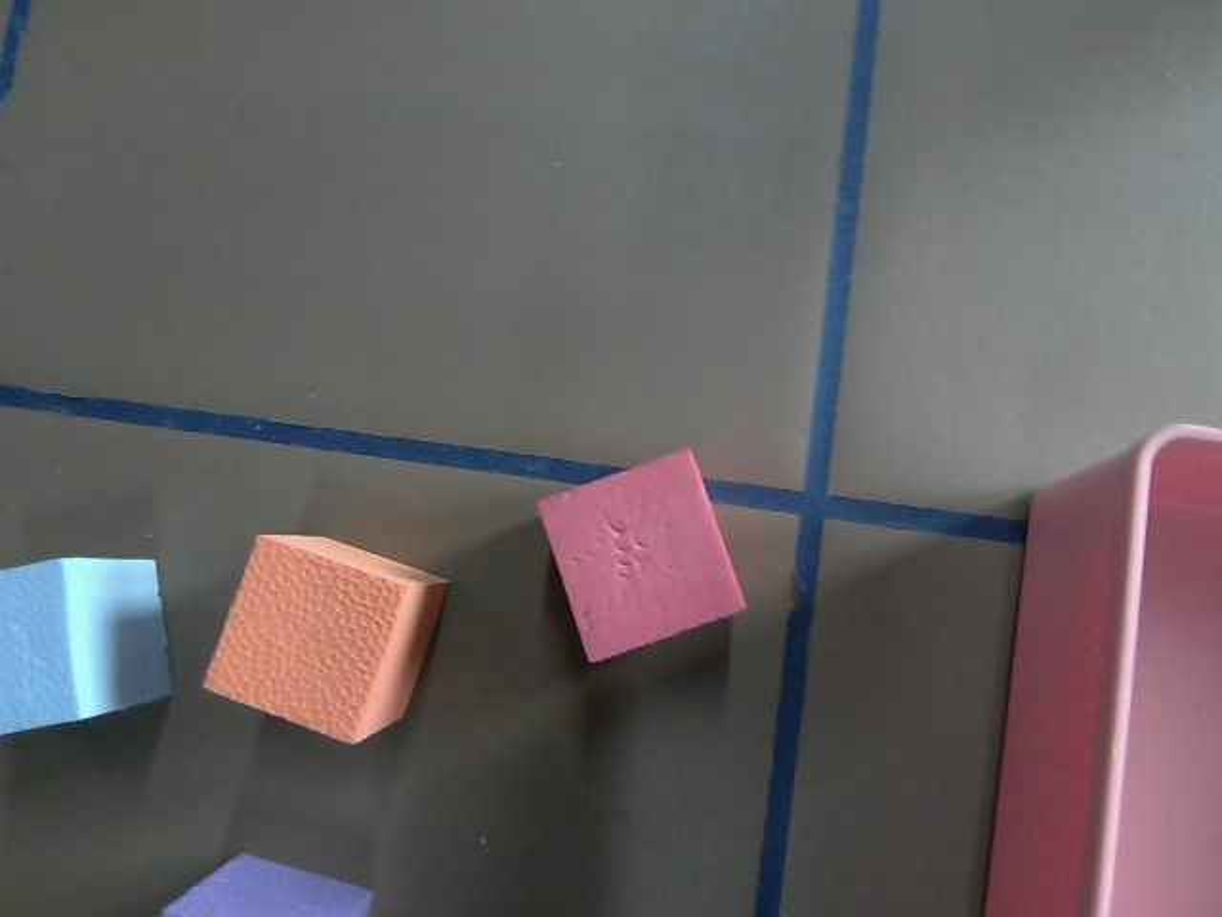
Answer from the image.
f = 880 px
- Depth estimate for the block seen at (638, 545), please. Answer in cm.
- Around 32.0 cm
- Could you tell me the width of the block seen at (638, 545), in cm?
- Around 5.9 cm
